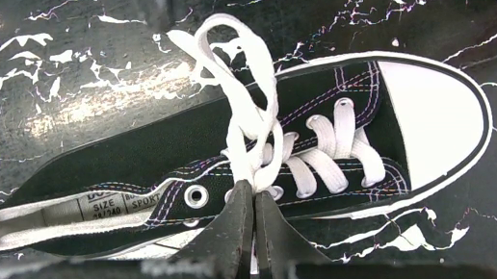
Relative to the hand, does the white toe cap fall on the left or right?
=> Right
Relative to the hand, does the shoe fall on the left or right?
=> Right
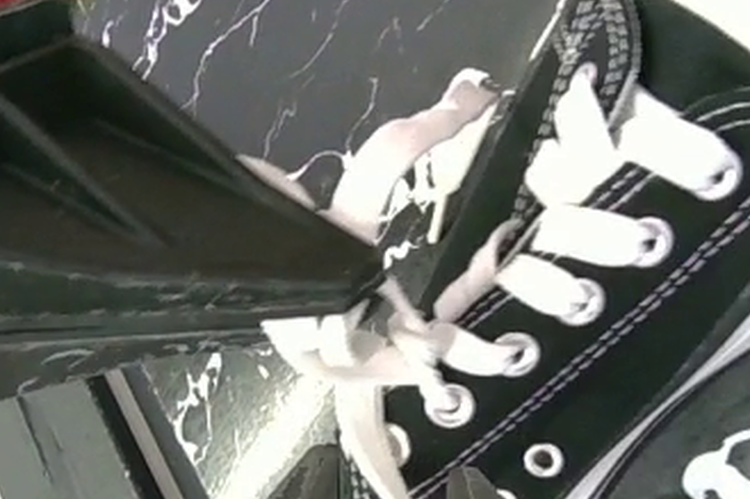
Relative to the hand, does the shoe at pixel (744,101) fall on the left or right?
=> Right
